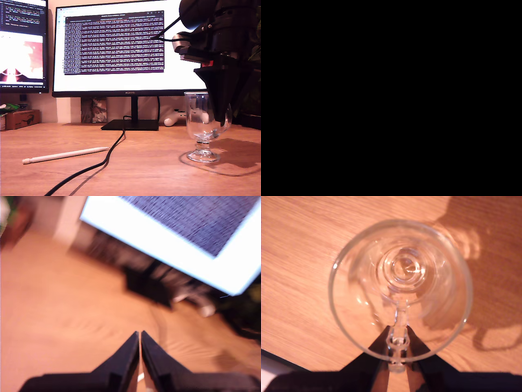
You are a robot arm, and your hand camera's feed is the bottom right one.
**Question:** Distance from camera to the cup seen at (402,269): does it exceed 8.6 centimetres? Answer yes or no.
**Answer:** yes

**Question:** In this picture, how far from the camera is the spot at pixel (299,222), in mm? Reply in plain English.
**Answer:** The spot at pixel (299,222) is at a depth of 188 millimetres.

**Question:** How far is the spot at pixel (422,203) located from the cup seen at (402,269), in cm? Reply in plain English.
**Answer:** In the real scene, the spot at pixel (422,203) and the cup seen at (402,269) are separated by 6.2 centimetres, point to point.

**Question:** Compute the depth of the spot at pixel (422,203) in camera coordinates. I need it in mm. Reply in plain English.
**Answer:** Seen from the camera, the spot at pixel (422,203) lies at a depth of 171 millimetres.

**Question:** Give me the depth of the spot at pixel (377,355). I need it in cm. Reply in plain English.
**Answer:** Relative to the camera, the spot at pixel (377,355) sits at a depth of 9.1 centimetres.

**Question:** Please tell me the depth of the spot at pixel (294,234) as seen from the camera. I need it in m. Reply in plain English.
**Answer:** The spot at pixel (294,234) has a depth from the camera of 0.192 metres.

